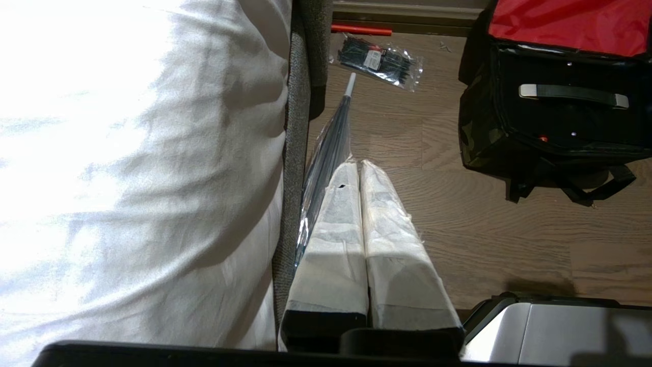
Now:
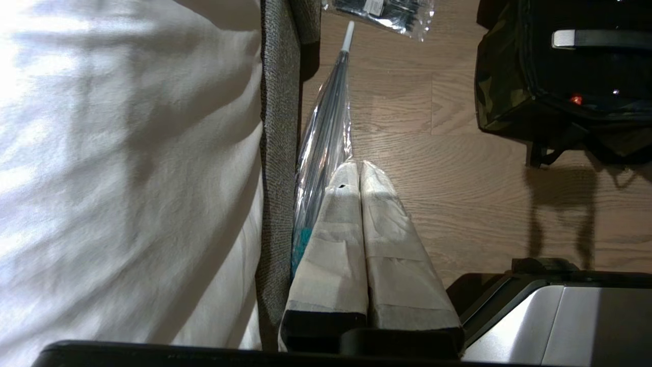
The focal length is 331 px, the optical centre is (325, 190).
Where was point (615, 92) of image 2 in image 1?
[573, 134]
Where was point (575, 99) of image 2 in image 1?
[542, 138]
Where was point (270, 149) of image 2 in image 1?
[288, 157]
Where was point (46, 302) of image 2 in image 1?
[174, 177]
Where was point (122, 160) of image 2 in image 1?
[219, 105]
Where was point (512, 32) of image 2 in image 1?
[487, 85]
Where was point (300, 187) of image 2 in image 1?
[303, 212]
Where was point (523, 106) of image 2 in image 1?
[499, 142]
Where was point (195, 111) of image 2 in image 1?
[253, 96]
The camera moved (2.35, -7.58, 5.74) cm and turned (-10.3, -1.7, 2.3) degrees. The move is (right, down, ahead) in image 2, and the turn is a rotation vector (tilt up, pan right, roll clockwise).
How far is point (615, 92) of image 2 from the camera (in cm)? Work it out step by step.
Same point in image 1: (573, 134)
Lens distortion: small
Without the rotation = (573, 134) rotated by (10.3, 1.7, -2.3) degrees = (598, 57)
Disparity in y = 57 - 92 = -35 px
Pixels from centre = 57 - 190 = -133 px
Depth = (focal length × move down - pixels from centre × move ahead) / disparity = (331 × (-7.58) - (-133) × 5.74) / (-35) = (-2508.98 - (-763.42)) / (-35) = -1745.56 / (-35) = 49.9 cm
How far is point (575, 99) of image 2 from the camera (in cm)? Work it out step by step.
Same point in image 1: (542, 138)
Lens distortion: small
Without the rotation = (542, 138) rotated by (10.3, 1.7, -2.3) degrees = (564, 63)
Disparity in y = 63 - 99 = -36 px
Pixels from centre = 63 - 190 = -127 px
Depth = (focal length × move down - pixels from centre × move ahead) / disparity = (331 × (-7.58) - (-127) × 5.74) / (-36) = (-2508.98 - (-728.98)) / (-36) = -1780 / (-36) = 49.4 cm
